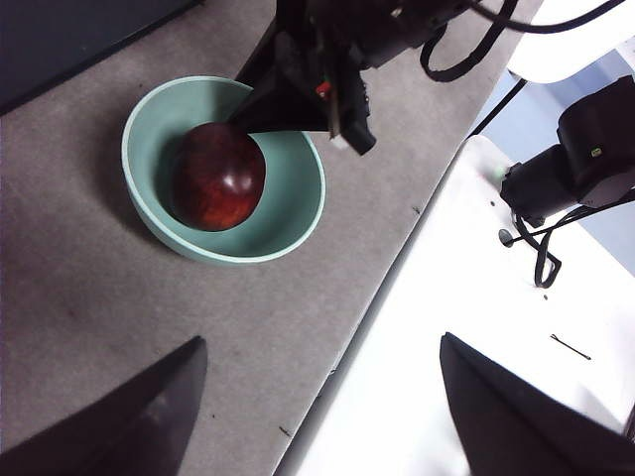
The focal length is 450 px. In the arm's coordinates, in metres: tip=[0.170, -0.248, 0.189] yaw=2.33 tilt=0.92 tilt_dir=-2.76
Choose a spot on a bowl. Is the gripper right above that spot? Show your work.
Bowl: pixel (298, 213)
Going straight down, the gripper lands at: (198, 413)
Offset right in the picture ≈ 0.041 m
Offset up in the picture ≈ 0.118 m
Picture right, in the arm's axes = (cos(yaw), sin(yaw)) = (cos(2.33), sin(2.33)) = (-0.688, 0.725)
Picture up, in the arm's axes = (-sin(yaw), cos(yaw)) = (-0.725, -0.688)
Move = offset right × picture right + offset up × picture up = 0.041 × (-0.688, 0.725) + 0.118 × (-0.725, -0.688) = (-0.114, -0.051) m
Target = tip + move = (0.170, -0.248) + (-0.114, -0.051) = (0.056, -0.299) m
Length of the move = √((-0.114)² + (-0.051)²) = 0.125 m
Lined up (within 0.02 m)? 0.125 ≥ 0.02, so no
